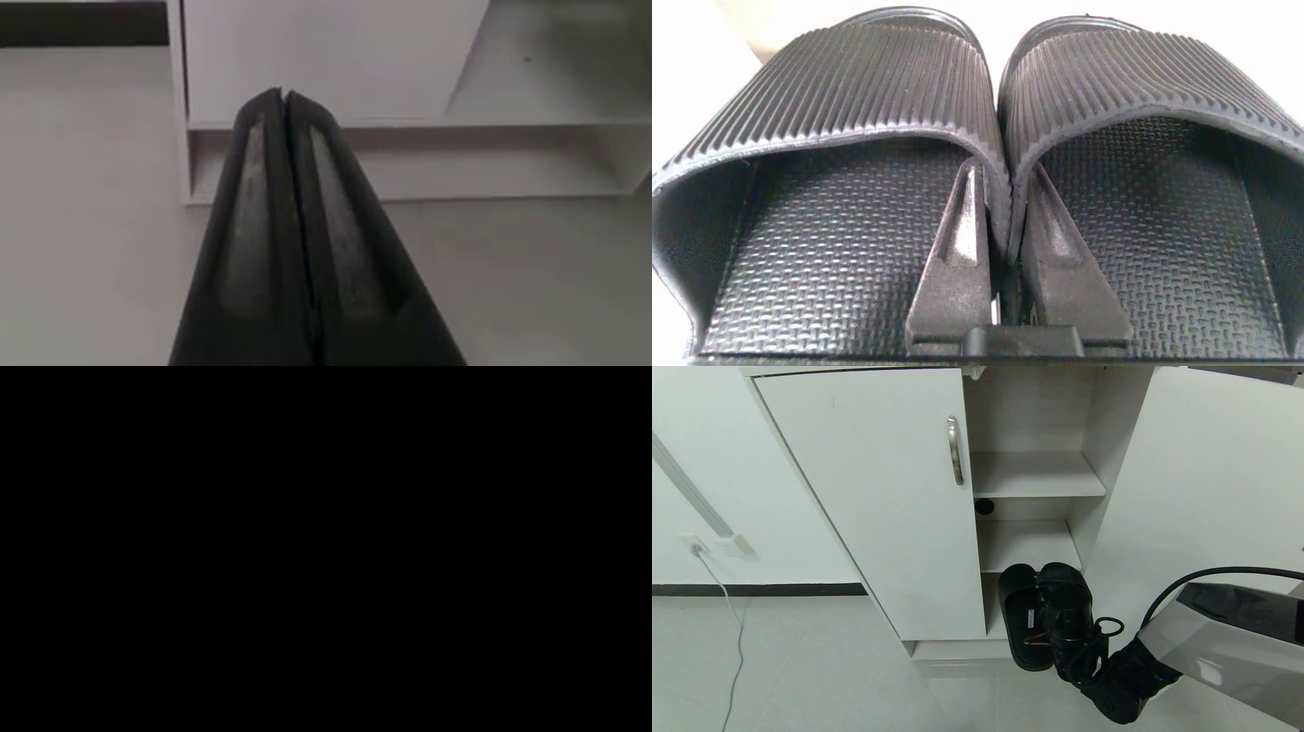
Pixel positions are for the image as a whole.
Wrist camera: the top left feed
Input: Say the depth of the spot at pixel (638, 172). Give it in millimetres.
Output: ~838 mm
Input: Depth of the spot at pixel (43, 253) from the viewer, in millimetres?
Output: ~692 mm
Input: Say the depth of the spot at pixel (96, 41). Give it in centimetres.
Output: ~84.4 cm
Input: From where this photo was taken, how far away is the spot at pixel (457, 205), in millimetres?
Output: ~822 mm
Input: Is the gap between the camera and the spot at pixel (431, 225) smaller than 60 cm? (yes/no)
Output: no
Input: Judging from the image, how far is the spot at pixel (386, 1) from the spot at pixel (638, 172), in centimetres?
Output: ~45.2 cm
